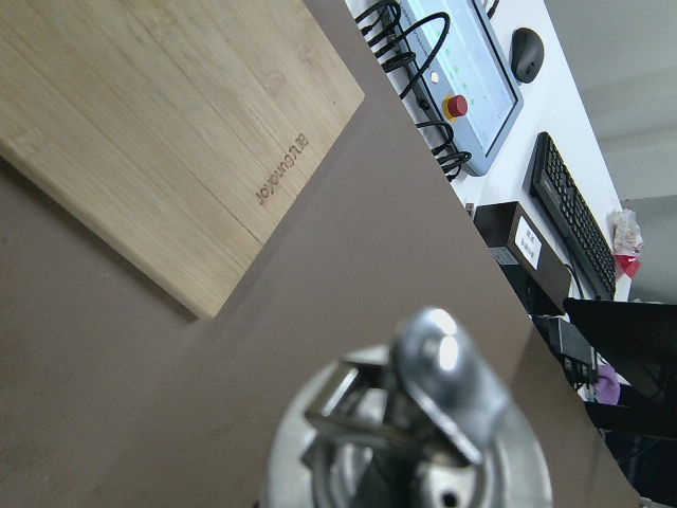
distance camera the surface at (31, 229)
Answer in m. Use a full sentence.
The surface at (31, 229) appears at a camera distance of 0.262 meters.

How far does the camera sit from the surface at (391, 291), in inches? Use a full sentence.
The estimated depth of the surface at (391, 291) from the camera is 18.3 inches.

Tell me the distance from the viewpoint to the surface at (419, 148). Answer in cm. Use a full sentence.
The surface at (419, 148) lies at roughly 50.7 centimeters from the camera.

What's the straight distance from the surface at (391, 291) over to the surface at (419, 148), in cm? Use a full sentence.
distance from the surface at (391, 291) to the surface at (419, 148) is roughly 15.4 centimeters

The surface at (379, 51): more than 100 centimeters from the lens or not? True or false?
false

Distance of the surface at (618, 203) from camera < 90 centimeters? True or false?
false

